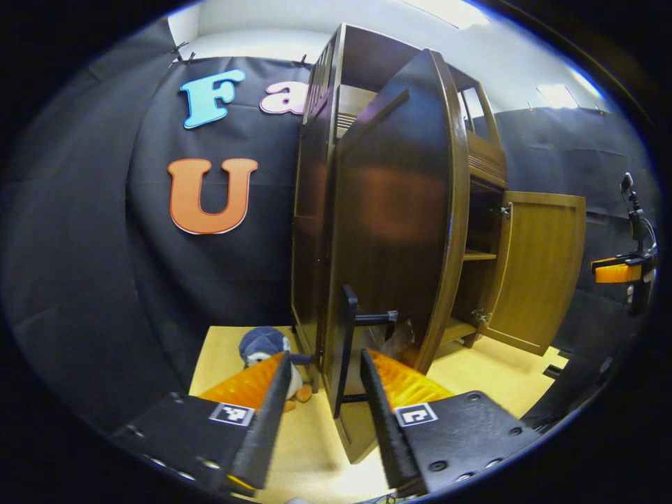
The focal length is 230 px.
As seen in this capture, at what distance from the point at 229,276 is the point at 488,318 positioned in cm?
84.5

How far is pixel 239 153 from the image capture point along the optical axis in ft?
2.056

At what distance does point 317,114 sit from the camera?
0.390 meters

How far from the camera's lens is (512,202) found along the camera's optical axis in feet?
1.545

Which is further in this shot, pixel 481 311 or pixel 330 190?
pixel 481 311

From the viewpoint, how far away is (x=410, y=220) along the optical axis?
0.138m

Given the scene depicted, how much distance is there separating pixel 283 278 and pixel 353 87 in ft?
2.203

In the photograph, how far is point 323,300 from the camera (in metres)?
0.358

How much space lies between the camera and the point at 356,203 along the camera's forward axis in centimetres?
24.1

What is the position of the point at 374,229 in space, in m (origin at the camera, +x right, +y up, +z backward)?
(0.035, 0.022, -0.196)

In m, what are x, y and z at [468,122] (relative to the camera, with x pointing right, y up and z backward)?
(0.478, 0.528, -0.572)

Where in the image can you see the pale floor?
[307, 441]

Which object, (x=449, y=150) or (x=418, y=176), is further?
(x=418, y=176)

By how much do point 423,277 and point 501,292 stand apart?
59.1 centimetres

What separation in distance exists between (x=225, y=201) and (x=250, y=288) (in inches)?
13.38

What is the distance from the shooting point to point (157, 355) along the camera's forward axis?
54.2 centimetres

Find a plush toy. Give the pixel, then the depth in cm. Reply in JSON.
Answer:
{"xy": [262, 346], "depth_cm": 32.7}

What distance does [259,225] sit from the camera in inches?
27.50

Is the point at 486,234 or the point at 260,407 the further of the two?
the point at 486,234
